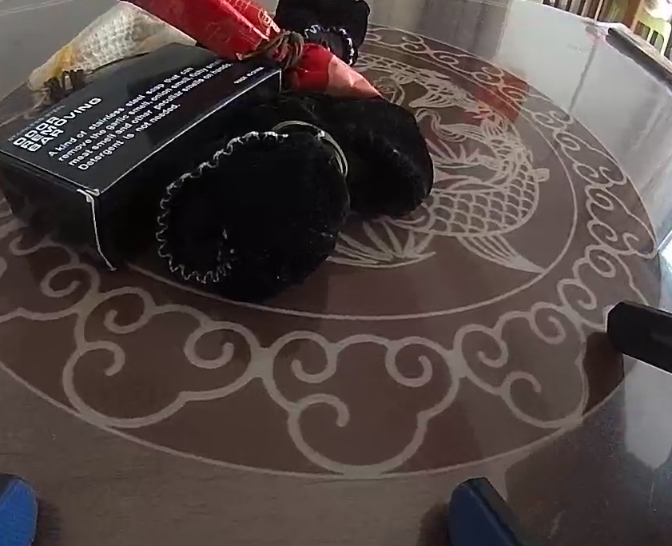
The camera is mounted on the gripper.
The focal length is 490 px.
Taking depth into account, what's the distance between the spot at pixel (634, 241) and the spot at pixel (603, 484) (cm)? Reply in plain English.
Roughly 14cm.
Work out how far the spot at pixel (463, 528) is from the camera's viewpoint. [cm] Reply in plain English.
10cm, roughly.
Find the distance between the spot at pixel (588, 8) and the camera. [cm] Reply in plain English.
I'd estimate 183cm.
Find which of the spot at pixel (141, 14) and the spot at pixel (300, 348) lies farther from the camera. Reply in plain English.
The spot at pixel (141, 14) sits farther back.
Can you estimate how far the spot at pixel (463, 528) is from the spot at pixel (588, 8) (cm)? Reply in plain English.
I get 247cm.
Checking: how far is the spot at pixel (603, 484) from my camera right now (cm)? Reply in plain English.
The camera is 13cm from the spot at pixel (603, 484).
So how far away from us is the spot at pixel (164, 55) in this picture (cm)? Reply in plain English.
Roughly 19cm from the viewpoint.
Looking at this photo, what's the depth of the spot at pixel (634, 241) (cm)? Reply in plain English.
Looks like 21cm.
